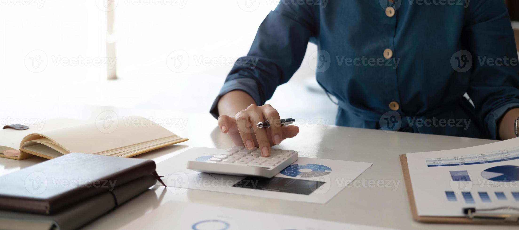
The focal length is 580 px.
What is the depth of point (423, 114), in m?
1.08
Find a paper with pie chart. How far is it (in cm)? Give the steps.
Pixel: (278, 186)
Opposite edges: (156, 171), (364, 171)
Size in the image = 364 - 156 = 208 px
Physical size ≈ 25.1 cm
Depth = focal length × physical size / size in the image = 580 × 25.1 / 208 = 70.0 cm
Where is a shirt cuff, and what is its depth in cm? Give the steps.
Pixel: (237, 86)
Opposite edges: (211, 106), (257, 83)
Size in the image = √((257 - 211)² + (106 - 83)²) = 51 px
Physical size ≈ 9.1 cm
Depth = focal length × physical size / size in the image = 580 × 9.1 / 51 = 103.5 cm
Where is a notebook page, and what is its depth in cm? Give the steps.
Pixel: (107, 134)
Opposite edges: (24, 140), (172, 132)
Size in the image = √((172 - 24)² + (140 - 132)²) = 148 px
Physical size ≈ 21.2 cm
Depth = focal length × physical size / size in the image = 580 × 21.2 / 148 = 83.1 cm
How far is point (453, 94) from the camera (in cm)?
106.9
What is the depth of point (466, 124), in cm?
107.9
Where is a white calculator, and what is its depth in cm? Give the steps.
Pixel: (245, 162)
Opposite edges: (187, 166), (296, 159)
Size in the image = √((296 - 187)² + (166 - 159)²) = 109 px
Physical size ≈ 13.6 cm
Depth = focal length × physical size / size in the image = 580 × 13.6 / 109 = 72.4 cm
